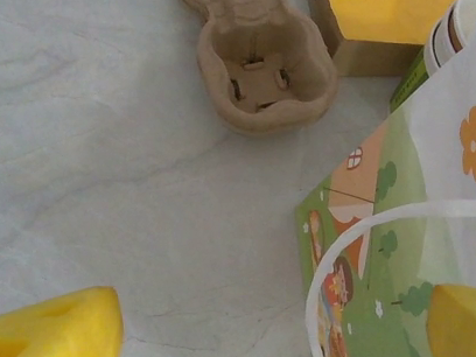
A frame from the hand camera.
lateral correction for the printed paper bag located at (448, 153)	Right
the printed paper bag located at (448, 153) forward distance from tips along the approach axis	8.6cm
